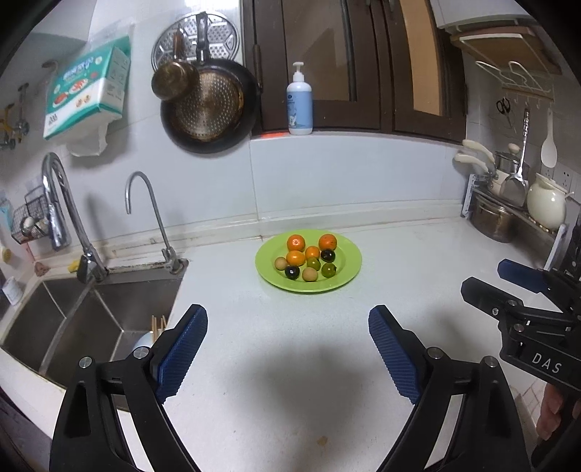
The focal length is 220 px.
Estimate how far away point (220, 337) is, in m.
0.32
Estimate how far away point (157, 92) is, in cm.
29.5
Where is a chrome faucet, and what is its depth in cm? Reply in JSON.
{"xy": [97, 271], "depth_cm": 46.0}
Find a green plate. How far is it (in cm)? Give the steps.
Pixel: (348, 256)
Edge pixels: (255, 261), (361, 261)
Apparent size = 361 - 255 = 106 px
Actual size ≈ 21.6 cm
Depth = focal length × actual size / apparent size = 220 × 21.6 / 106 = 44.8 cm
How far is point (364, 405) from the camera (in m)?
0.21
